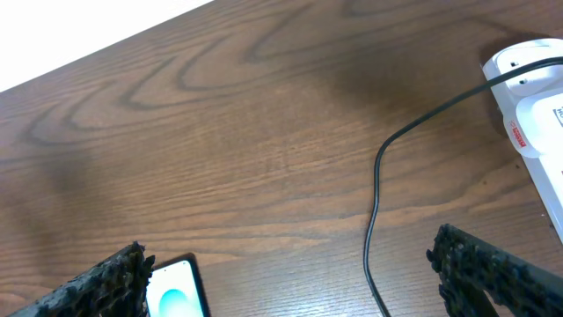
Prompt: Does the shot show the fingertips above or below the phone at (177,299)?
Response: In the shot, the fingertips are above the phone at (177,299).

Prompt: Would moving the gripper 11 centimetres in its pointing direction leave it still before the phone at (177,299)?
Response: Yes.

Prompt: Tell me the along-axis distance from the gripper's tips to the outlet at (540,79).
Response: About 19.0 centimetres, forward only.

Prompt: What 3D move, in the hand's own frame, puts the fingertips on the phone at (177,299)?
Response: Measured from the fingertips in the gripper's own frame, the phone at (177,299) lies 12.1 centimetres left, 22.2 centimetres down and 16.3 centimetres forward.

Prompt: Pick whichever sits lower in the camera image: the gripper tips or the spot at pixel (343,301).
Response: In the camera image, the spot at pixel (343,301) appears lower than the gripper tips.

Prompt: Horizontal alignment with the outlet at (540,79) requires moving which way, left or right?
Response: Right.

